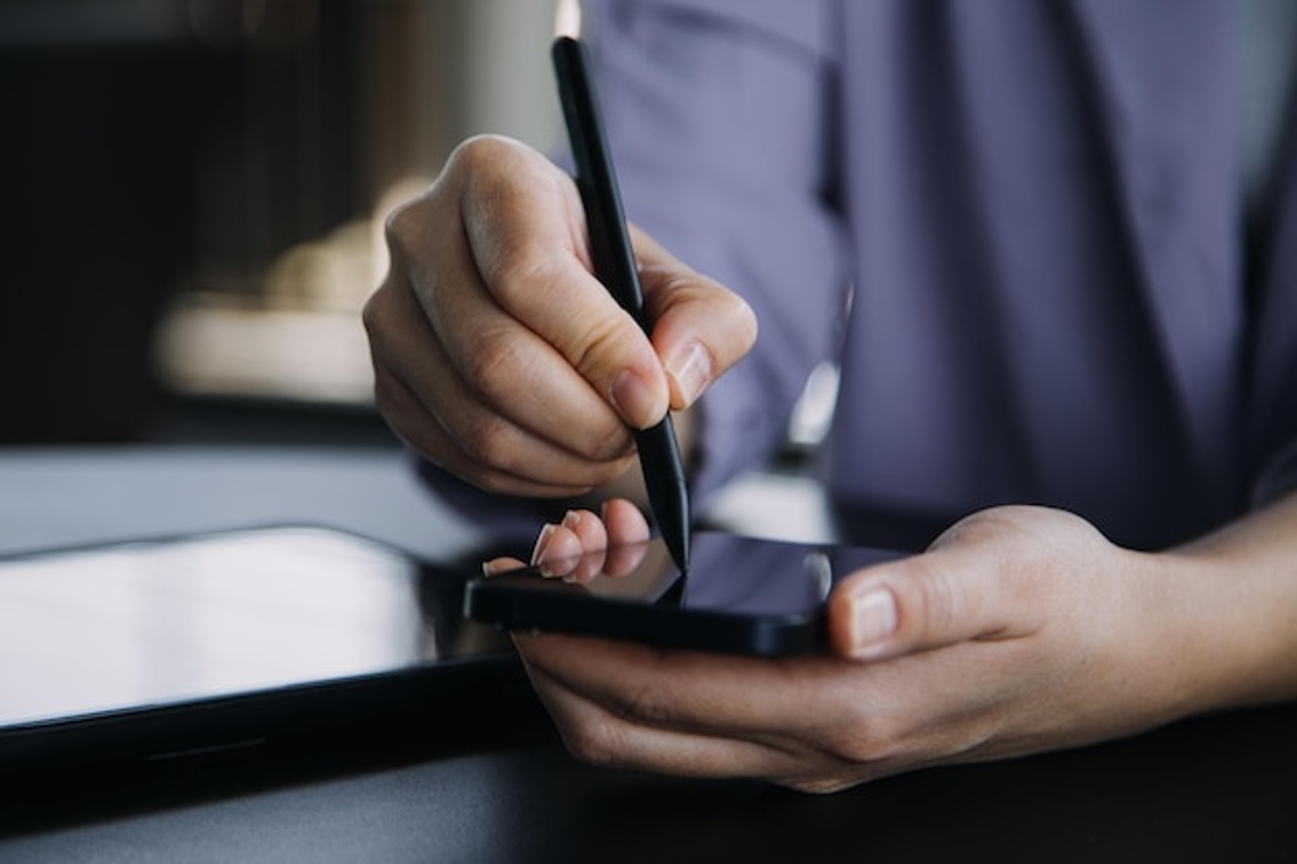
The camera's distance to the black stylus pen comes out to 71 cm.
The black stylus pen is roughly 1 cm across.
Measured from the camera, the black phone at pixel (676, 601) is 58 cm away.
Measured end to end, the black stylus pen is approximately 16 cm.
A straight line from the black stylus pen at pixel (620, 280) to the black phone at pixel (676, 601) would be 15 cm long.
